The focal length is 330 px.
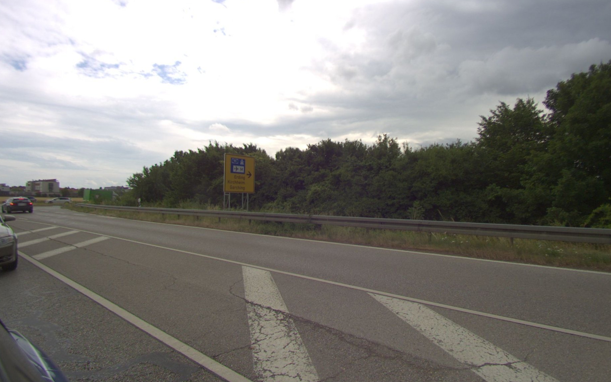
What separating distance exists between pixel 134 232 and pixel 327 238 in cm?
864

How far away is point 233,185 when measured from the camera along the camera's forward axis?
17.7 m

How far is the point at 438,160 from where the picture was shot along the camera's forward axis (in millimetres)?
20388

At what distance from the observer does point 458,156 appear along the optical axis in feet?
65.3

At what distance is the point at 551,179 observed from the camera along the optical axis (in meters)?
17.1

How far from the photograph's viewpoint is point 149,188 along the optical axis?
38.5 m

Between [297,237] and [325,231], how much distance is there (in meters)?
0.98

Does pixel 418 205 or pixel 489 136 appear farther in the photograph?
pixel 489 136

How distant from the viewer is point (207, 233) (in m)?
13.2

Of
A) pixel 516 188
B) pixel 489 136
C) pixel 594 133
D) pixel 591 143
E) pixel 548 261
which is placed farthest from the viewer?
pixel 489 136

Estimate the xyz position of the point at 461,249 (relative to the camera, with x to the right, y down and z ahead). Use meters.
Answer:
(3.82, 1.40, 8.17)

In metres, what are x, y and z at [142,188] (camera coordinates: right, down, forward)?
(-19.62, -0.32, 39.69)

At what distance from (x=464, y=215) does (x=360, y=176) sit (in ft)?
25.3

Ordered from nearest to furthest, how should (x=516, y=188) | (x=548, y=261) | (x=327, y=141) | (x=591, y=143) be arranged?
(x=548, y=261)
(x=591, y=143)
(x=516, y=188)
(x=327, y=141)

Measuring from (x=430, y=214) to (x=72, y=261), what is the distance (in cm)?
1696

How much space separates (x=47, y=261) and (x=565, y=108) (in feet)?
68.1

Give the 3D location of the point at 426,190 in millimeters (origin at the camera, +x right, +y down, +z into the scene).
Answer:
(6877, -5, 18972)

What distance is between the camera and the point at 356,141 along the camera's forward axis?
28115 millimetres

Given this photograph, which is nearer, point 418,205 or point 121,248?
point 121,248

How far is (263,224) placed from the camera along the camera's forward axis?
1383cm

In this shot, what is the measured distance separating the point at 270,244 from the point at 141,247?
3.73 m

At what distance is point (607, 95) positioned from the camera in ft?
47.3
